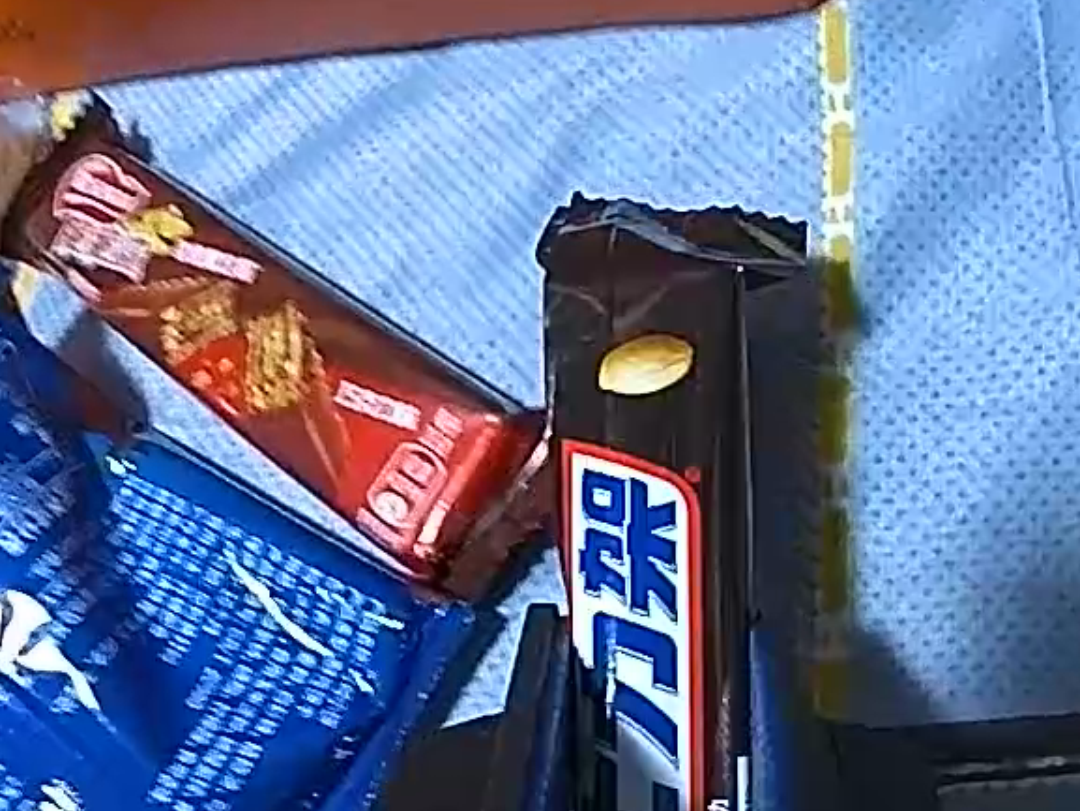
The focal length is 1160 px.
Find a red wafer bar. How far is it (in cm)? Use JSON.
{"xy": [390, 429], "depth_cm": 16.0}
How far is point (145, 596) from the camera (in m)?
0.15
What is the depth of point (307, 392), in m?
0.17
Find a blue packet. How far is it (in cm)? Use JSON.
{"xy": [109, 665], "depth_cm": 14.3}
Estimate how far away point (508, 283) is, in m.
0.18
